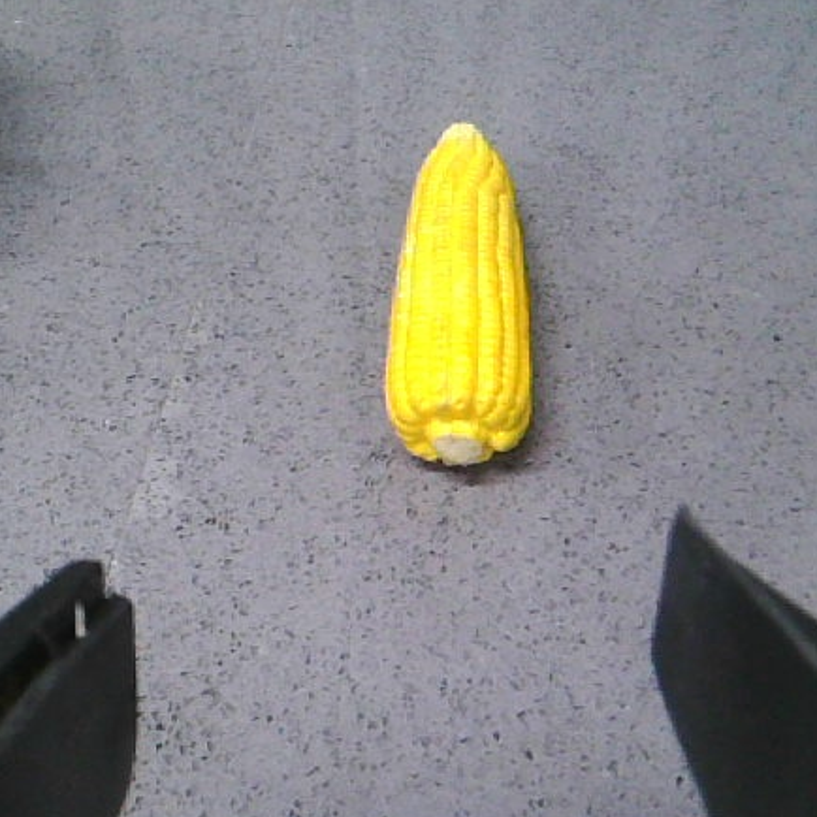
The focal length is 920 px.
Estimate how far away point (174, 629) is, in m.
0.294
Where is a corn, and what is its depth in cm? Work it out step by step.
Position in the image: (458, 368)
Opposite edges: (394, 293), (528, 293)
Apparent size = 528 - 394 = 134 px
Physical size ~ 4.9 cm
Depth = focal length * physical size / apparent size = 920 * 4.9 / 134 = 33.6 cm
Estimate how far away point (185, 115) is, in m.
0.481
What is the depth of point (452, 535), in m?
0.316
